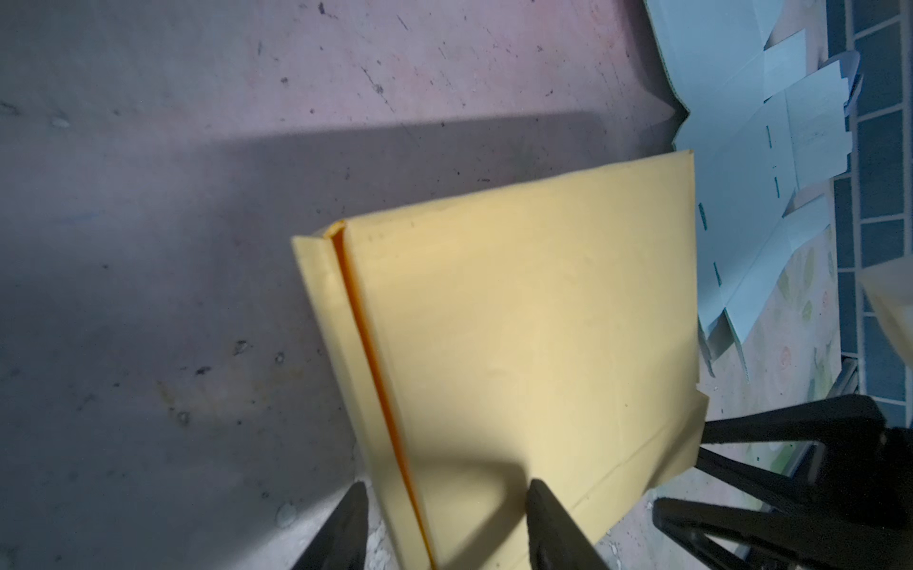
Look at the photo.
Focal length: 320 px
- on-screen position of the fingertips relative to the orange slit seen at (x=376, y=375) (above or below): below
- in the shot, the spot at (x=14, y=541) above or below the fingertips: below
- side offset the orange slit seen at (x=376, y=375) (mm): 15 to the left
